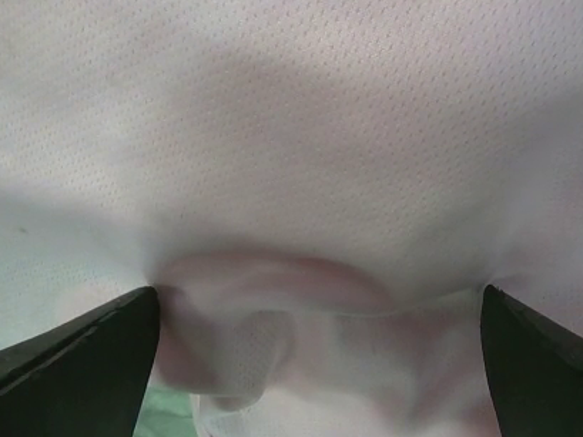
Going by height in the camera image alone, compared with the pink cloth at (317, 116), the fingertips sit lower.
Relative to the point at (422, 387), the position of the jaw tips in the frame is higher.
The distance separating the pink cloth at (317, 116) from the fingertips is 51 mm.
